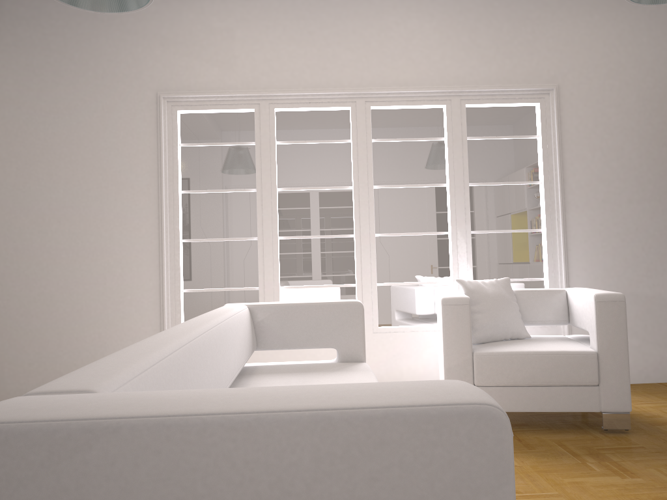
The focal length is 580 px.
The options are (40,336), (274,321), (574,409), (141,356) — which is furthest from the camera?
(40,336)

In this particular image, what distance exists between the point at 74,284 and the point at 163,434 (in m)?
4.28

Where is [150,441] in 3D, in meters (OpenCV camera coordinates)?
(-0.26, 0.28, 0.80)

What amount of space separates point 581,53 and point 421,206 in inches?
74.4

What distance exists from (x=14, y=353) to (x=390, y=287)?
121 inches

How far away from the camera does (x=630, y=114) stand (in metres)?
4.89

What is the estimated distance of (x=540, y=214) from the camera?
4.87 m

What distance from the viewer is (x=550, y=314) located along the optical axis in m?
4.08

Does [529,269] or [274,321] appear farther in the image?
[529,269]

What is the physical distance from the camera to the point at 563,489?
2.64 meters

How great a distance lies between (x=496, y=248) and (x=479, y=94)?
51.2 inches

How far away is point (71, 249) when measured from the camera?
467cm

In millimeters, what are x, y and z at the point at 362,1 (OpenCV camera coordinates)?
(244, -1990, 4861)

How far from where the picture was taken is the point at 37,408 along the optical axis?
0.86 meters

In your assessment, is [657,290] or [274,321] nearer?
[274,321]

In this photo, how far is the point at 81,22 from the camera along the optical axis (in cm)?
477

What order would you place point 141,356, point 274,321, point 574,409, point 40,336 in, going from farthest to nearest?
point 40,336
point 574,409
point 274,321
point 141,356

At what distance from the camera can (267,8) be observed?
15.8ft

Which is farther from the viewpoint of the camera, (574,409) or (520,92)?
(520,92)

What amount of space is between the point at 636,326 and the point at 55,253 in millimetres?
4813

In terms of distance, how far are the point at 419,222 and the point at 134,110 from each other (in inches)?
99.5

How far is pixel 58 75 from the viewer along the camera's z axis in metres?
4.74

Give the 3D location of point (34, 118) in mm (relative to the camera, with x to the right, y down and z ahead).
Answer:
(-2438, -973, 4714)
